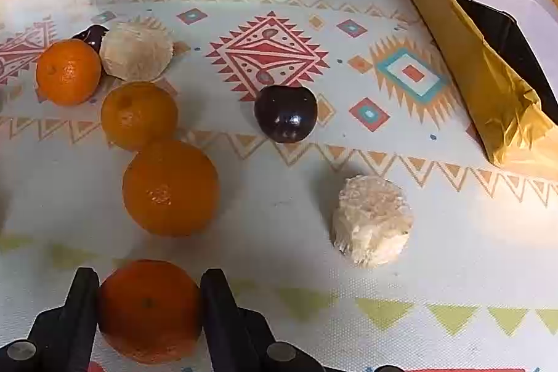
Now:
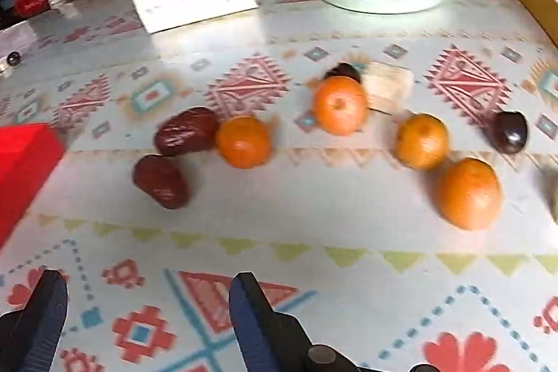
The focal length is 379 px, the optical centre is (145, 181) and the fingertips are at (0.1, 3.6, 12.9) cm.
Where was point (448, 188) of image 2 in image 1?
[133, 174]
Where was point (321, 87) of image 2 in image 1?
[48, 50]
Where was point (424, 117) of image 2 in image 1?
[135, 86]
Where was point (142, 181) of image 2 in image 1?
out of view
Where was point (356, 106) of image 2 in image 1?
[76, 72]
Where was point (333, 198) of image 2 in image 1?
[26, 176]
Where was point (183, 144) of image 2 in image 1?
out of view
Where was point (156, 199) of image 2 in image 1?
out of view
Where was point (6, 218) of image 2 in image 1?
out of view
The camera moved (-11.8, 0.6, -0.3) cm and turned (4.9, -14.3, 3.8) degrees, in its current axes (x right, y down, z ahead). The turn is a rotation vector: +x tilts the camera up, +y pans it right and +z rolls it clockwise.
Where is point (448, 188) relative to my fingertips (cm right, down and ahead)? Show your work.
Same point in image 1: (133, 174)
Lens distortion: too large to triangulate
Estimated depth ~ 14.0 cm
Right of the camera ~ 14.7 cm
Down from the camera ~ 0.3 cm
From the fingertips = (right, down, depth) - fingertips = (14.7, 0.3, 14.0) - (0.1, 3.6, 12.9) = (14.6, -3.3, 1.1) cm
Between the fingers? no
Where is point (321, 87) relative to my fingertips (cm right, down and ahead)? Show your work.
Same point in image 1: (48, 50)
Lens distortion: too large to triangulate
Estimated depth ~ 21.2 cm
Right of the camera ~ 10.9 cm
Down from the camera ~ -5.9 cm
From the fingertips = (right, down, depth) - fingertips = (10.9, -5.9, 21.2) - (0.1, 3.6, 12.9) = (10.8, -9.5, 8.3) cm
Between the fingers? no
